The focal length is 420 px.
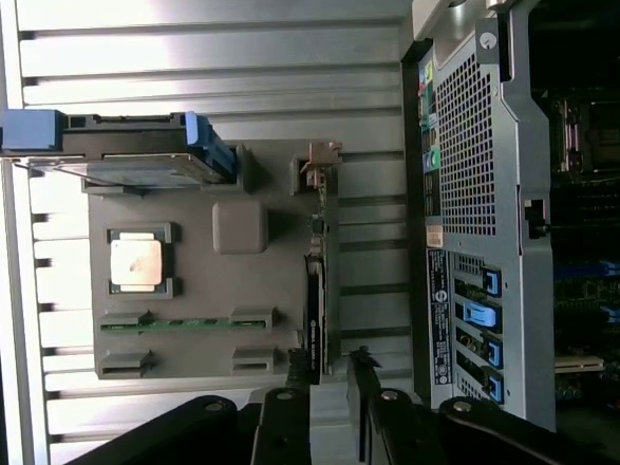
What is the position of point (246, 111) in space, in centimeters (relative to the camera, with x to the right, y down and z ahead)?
(-5.6, -10.7, 37.0)

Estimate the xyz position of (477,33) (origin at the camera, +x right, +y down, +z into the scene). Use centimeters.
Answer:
(8.9, -10.6, 21.9)

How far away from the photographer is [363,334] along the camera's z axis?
0.377m

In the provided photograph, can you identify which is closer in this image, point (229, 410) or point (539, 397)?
point (229, 410)

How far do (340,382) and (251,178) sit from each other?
200 millimetres

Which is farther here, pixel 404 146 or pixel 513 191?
pixel 404 146

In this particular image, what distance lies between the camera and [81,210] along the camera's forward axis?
0.369 m

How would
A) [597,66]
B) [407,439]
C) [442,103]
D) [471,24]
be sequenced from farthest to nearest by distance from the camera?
[597,66]
[442,103]
[471,24]
[407,439]

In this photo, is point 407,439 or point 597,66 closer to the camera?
point 407,439

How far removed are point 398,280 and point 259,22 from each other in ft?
0.857

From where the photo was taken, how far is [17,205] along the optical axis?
14.51 inches

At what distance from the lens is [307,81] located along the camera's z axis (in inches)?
14.60

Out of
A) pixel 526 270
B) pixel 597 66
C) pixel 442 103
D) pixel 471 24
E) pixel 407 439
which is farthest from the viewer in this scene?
pixel 597 66

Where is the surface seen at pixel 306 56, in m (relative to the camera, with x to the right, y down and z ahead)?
(-0.003, -0.156, 0.370)

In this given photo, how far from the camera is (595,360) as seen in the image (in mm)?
350

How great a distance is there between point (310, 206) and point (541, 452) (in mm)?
300

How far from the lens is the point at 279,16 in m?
0.368

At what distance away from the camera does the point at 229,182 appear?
1.070 feet

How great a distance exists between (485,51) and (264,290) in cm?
24.8

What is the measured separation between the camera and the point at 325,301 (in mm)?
293

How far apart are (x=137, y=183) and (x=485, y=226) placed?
0.819 ft

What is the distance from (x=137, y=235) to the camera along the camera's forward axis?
0.348 metres

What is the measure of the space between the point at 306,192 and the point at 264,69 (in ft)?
0.383
